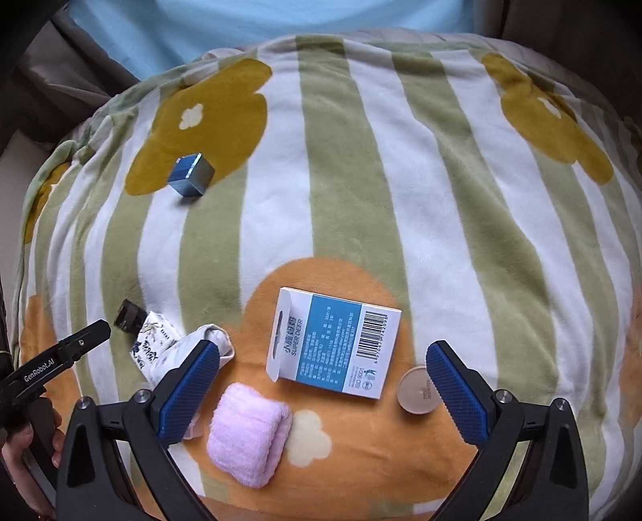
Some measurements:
larger camera distance the spot at pixel <153, 181> or the round tan disc seen at <417, 391>:
spot at pixel <153, 181>
distance from camera to the spot at pixel <309, 326> (millimetres):
159
spatial distance the round tan disc seen at <417, 391> to the rolled pink towel seen at <249, 433> (millimetres):
115
